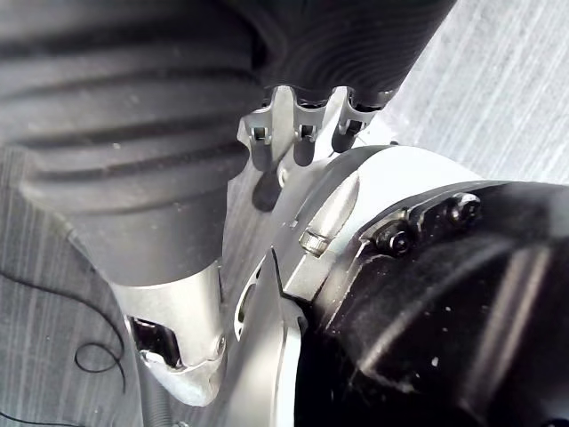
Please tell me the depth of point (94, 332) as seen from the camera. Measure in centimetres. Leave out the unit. 61.6
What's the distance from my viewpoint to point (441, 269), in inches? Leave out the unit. 2.8
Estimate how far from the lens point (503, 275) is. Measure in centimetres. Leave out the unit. 6.4
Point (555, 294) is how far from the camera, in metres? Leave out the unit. 0.057
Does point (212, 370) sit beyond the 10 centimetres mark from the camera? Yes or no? no
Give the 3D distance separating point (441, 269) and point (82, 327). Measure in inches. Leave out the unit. 30.0
